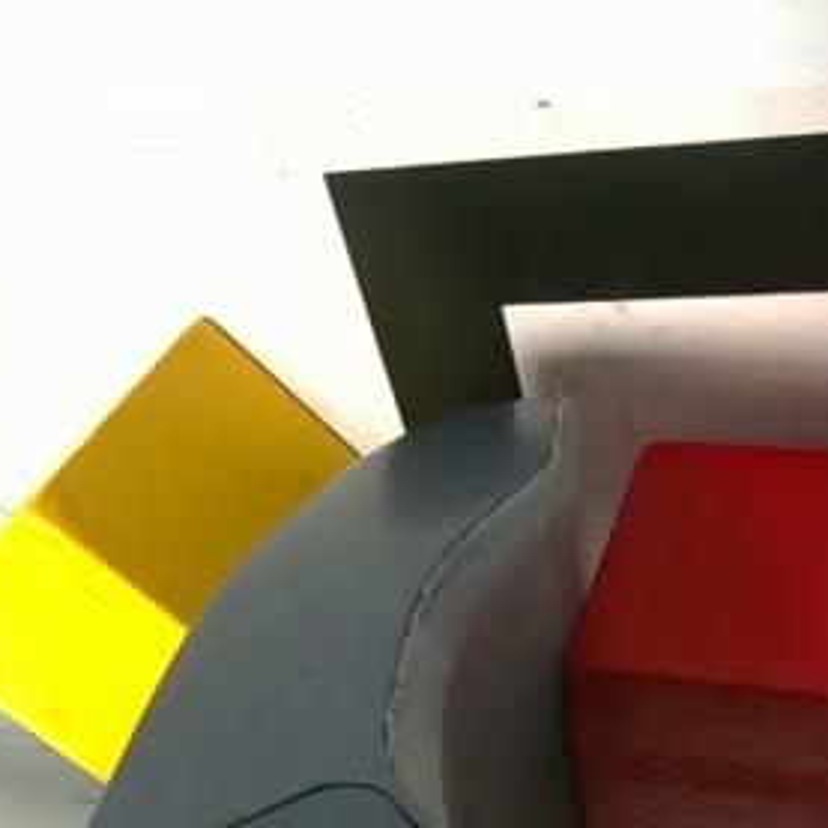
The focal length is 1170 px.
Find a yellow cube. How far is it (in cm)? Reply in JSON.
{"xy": [64, 620], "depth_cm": 13.6}
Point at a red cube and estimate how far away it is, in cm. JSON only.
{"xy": [775, 668], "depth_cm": 11.0}
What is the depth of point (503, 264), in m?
0.14
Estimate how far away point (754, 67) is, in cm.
11.8
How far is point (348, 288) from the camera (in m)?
0.15
